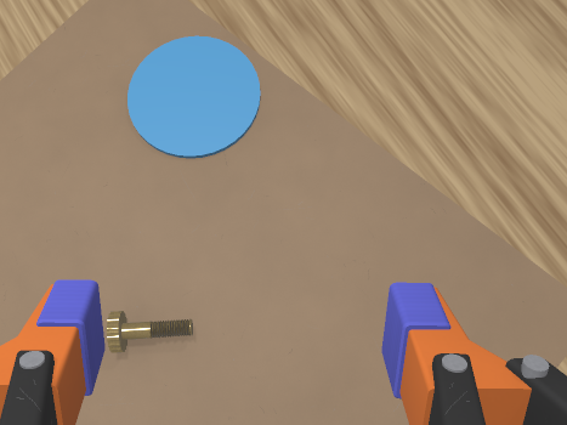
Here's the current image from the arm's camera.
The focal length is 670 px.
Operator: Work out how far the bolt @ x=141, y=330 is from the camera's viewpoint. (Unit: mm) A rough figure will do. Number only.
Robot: 387
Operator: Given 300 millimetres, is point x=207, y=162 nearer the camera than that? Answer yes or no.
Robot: No
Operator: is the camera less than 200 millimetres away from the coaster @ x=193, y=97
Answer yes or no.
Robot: No
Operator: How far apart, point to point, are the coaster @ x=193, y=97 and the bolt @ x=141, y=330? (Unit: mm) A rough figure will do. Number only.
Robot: 159
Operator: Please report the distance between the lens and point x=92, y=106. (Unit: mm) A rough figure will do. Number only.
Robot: 449
